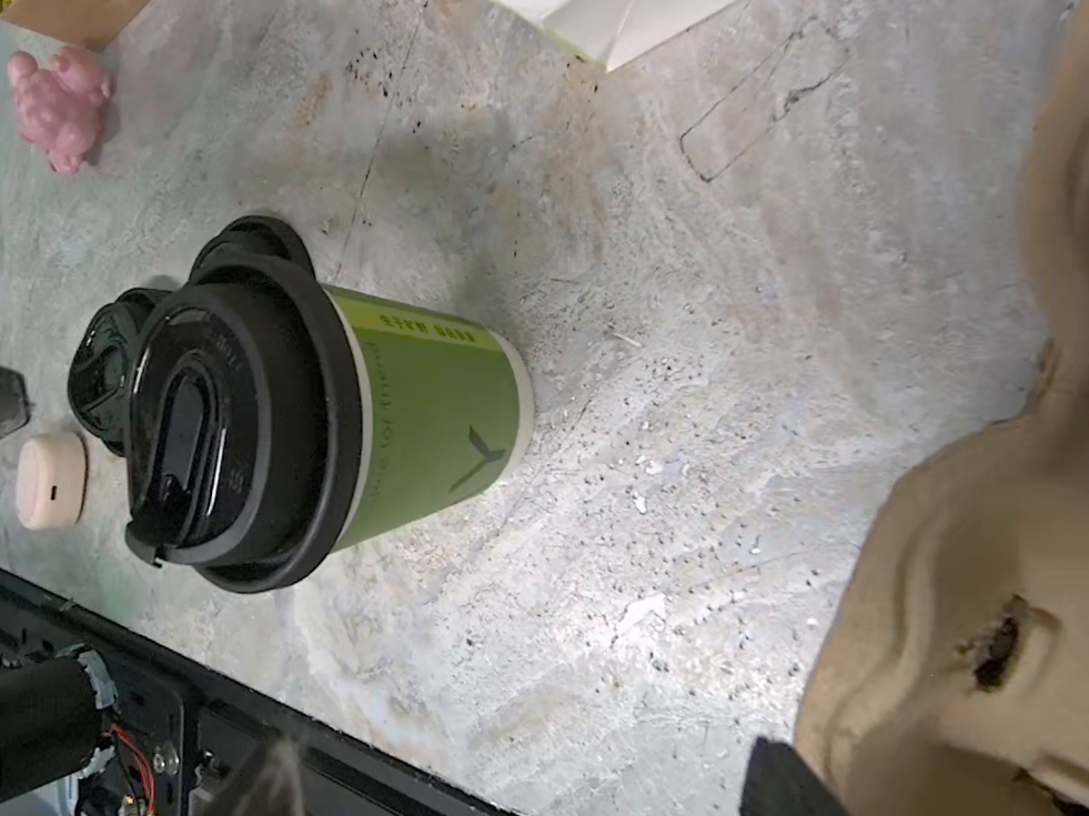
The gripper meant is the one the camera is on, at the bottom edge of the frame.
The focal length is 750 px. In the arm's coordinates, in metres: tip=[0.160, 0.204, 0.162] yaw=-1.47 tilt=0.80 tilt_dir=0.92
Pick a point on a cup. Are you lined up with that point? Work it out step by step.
Cup: pixel (332, 431)
Going straight down, the gripper lands at: (829, 559)
Offset right in the picture ≈ -0.092 m
Offset up in the picture ≈ 0.037 m
Picture right, in the arm's axes = (cos(yaw), sin(yaw)) = (cos(-1.47), sin(-1.47)) = (0.101, -0.995)
Picture up, in the arm's axes = (-sin(yaw), cos(yaw)) = (0.995, 0.101)
Move = offset right · picture right + offset up · picture up = -0.092 · (0.101, -0.995) + 0.037 · (0.995, 0.101) = (0.028, 0.095) m
New position = tip + move = (0.160, 0.204) + (0.028, 0.095) = (0.188, 0.299) m
Length of the move = √(0.028² + 0.095²) = 0.099 m
Lined up (within 0.02 m)? 0.099 ≥ 0.02, so no
